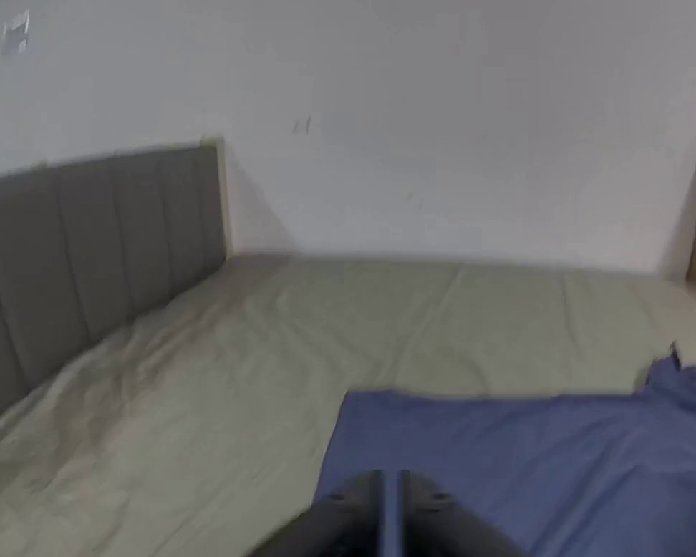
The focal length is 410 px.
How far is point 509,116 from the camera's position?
1.022 metres

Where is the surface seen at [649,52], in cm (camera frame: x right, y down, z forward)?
(85.5, -68.4, 84.7)

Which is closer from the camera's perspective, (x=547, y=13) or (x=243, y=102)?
(x=547, y=13)

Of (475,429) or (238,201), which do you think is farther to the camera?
(238,201)

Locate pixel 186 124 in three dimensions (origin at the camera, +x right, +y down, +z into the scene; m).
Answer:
(-0.535, -0.502, 1.217)

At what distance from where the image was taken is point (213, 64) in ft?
3.724

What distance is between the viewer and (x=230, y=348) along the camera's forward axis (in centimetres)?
68.3

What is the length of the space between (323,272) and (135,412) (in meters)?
0.644

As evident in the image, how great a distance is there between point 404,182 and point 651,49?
87.1cm

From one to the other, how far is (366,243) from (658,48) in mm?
1099

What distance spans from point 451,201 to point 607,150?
1.633 ft

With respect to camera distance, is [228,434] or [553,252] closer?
[228,434]

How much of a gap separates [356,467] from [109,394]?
0.403 m

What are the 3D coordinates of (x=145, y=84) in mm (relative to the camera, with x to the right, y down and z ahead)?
(-705, -663, 1193)

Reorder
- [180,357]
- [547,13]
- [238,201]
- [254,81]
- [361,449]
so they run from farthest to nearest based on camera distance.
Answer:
[238,201] > [254,81] > [547,13] > [180,357] > [361,449]

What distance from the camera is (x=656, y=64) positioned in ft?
2.798

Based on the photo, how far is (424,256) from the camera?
1202 millimetres

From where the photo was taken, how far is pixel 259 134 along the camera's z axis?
118.6 centimetres

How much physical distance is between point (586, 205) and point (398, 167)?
0.570 meters

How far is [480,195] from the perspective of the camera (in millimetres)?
1112

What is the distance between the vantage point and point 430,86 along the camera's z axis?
104.3cm

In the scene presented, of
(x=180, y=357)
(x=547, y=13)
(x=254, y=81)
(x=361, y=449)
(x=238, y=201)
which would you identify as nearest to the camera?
(x=361, y=449)

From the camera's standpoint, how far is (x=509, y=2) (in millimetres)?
910
